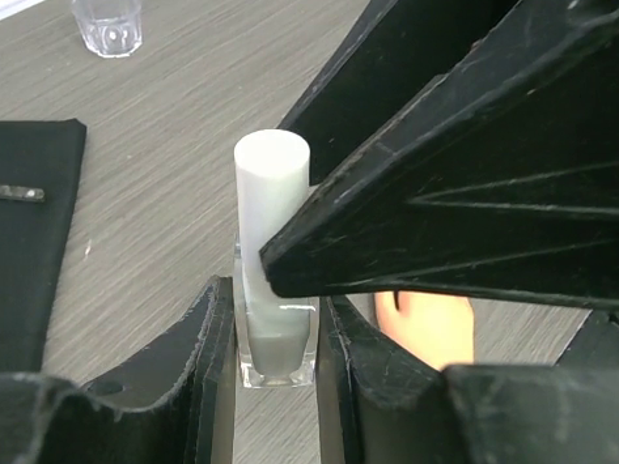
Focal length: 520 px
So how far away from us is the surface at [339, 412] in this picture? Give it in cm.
About 7.5cm
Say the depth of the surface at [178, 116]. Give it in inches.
About 21.7in
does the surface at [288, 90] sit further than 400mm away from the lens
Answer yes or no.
Yes
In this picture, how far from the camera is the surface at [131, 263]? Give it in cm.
About 46.2cm
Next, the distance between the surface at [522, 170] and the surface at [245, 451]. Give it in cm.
About 37.1cm
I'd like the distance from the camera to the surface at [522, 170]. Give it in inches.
About 3.5in
